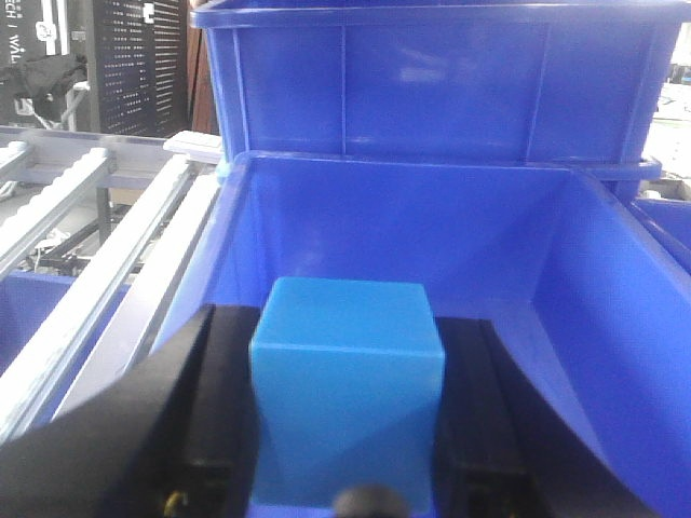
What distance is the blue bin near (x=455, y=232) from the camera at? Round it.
22 in
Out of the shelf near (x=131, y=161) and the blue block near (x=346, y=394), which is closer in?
the blue block
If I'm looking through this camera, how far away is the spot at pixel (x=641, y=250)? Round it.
16 in
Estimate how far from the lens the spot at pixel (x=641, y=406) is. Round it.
15 in
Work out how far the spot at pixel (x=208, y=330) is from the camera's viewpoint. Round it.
4 in
